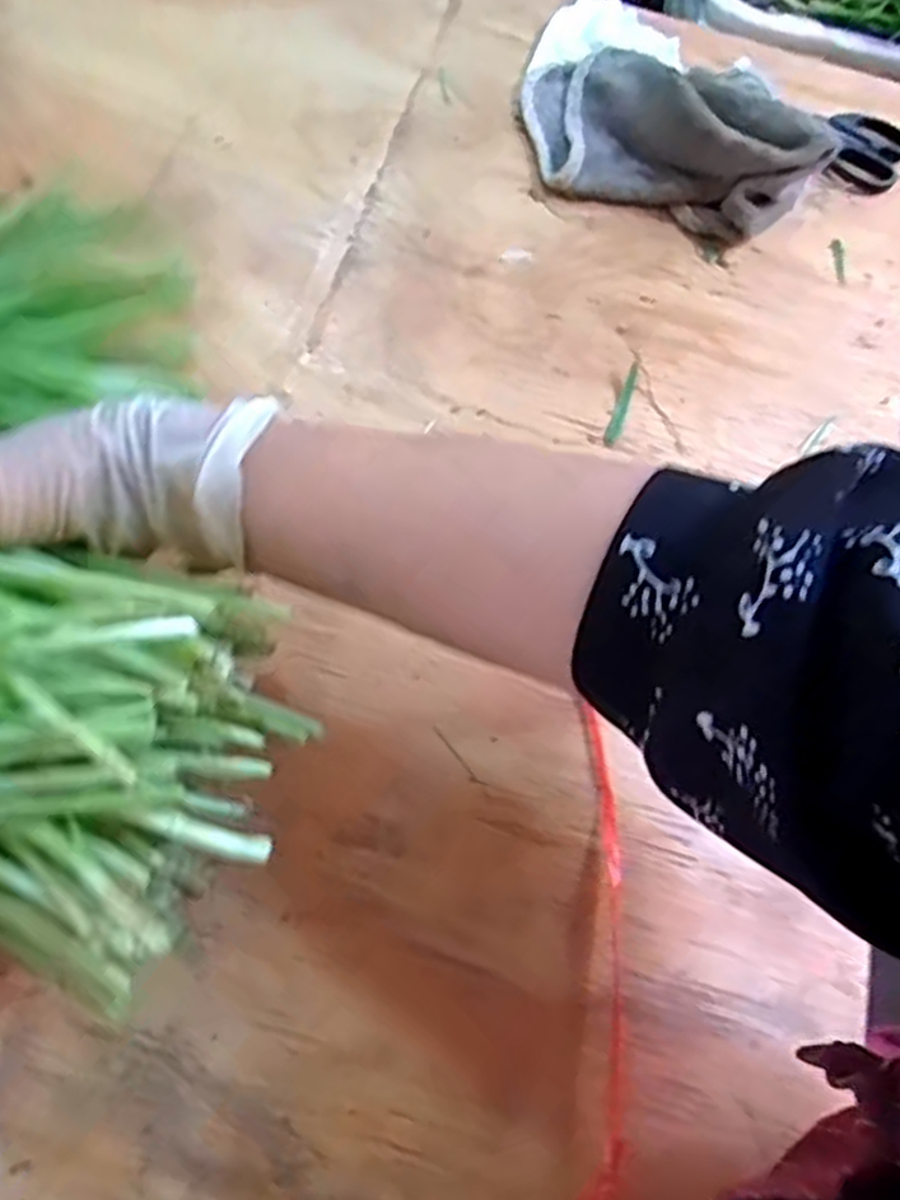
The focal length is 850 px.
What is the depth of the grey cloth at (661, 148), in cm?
50.2
